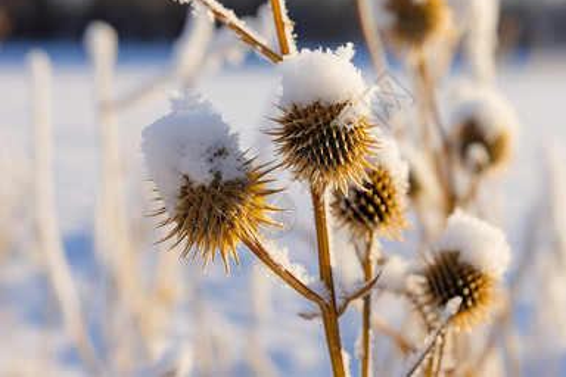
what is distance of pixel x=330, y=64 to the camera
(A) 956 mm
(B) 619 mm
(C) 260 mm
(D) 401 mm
C
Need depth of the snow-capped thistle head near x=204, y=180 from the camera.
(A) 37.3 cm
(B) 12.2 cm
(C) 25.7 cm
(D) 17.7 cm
C
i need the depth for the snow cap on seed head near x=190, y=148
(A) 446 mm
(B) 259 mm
B
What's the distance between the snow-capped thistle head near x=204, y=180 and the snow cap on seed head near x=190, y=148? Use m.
0.010 m
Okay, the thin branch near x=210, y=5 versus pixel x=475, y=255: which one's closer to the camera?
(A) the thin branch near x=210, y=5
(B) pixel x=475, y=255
A
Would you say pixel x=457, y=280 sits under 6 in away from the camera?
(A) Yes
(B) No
B
